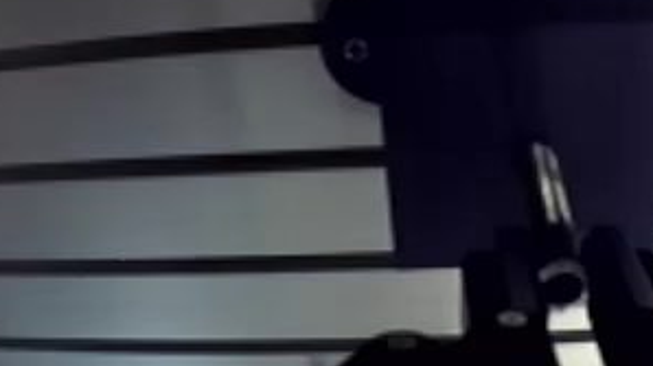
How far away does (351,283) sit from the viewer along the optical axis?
1.101 ft

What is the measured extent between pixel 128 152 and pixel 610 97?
18.0 cm

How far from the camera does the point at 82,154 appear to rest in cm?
30.6

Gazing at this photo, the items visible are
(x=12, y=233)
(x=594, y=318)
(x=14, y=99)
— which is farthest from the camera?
(x=12, y=233)

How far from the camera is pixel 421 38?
18.5cm

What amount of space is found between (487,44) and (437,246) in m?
0.062

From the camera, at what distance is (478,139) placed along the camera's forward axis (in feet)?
0.658

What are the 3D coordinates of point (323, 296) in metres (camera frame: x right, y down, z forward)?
(-0.002, 0.046, 0.342)

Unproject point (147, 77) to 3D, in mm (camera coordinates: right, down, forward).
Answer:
(-61, -36, 283)

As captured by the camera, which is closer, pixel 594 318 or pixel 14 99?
pixel 594 318

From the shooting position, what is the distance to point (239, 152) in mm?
298

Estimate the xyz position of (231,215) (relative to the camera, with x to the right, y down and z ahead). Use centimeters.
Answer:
(-3.6, 1.2, 31.8)

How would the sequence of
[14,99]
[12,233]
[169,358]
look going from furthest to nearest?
[169,358]
[12,233]
[14,99]

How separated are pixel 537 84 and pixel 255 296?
18.8 cm

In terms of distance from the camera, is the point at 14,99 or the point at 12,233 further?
the point at 12,233

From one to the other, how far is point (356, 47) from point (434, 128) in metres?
0.066

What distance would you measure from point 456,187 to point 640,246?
0.180ft

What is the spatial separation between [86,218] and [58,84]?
62 mm

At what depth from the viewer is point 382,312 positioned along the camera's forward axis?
0.344m

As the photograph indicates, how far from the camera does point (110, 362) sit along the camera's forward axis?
384mm

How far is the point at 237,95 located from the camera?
0.932 ft

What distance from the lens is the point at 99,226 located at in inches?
12.91

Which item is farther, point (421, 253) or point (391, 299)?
point (391, 299)
